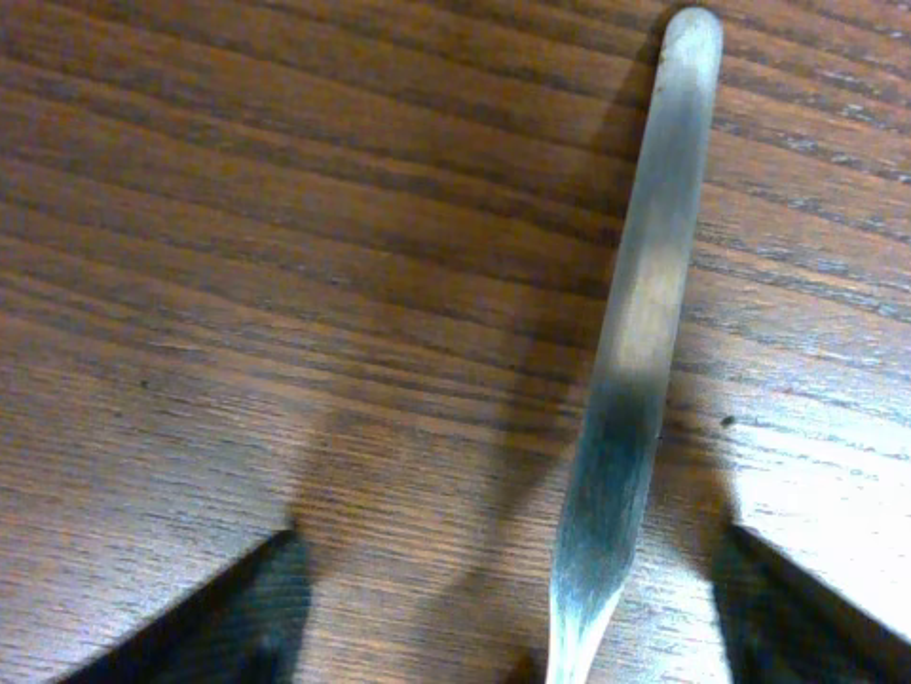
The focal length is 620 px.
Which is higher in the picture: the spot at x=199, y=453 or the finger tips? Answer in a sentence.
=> In the picture, the spot at x=199, y=453 appears higher than the finger tips.
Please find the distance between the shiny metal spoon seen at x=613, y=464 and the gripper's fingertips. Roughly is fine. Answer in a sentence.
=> Measured at the fingertips, my distance to the shiny metal spoon seen at x=613, y=464 is 3 cm.
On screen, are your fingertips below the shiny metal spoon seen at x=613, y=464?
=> Yes.
